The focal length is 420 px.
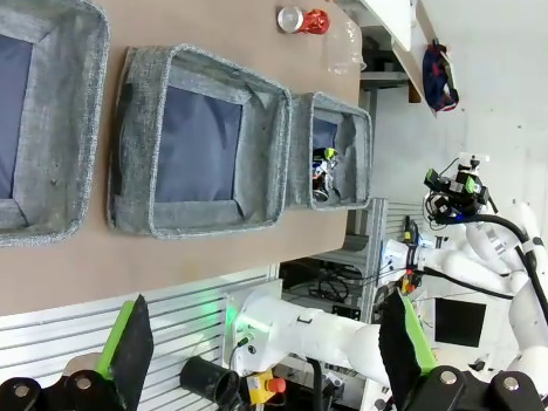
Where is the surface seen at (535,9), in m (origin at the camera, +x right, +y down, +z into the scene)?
(1.864, -1.343, 2.361)

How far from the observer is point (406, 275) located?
2.289m

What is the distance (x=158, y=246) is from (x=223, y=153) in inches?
6.95

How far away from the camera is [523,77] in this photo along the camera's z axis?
2.926m

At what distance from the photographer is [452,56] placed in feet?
10.662

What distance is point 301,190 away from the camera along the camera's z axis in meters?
0.756

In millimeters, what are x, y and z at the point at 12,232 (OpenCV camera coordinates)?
(-239, 26, 338)

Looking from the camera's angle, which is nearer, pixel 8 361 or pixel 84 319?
pixel 8 361

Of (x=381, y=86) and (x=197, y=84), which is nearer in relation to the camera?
(x=197, y=84)

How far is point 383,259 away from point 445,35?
226.5 centimetres

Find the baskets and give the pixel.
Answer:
(197, 218)

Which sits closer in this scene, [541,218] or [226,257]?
[226,257]

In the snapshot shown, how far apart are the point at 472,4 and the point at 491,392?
318.8 centimetres

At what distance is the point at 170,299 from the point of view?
2.639ft

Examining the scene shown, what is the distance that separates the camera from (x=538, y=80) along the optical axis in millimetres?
2857

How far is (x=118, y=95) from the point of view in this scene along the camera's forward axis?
0.464 meters

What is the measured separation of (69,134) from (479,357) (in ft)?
12.148

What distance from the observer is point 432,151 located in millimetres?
3448
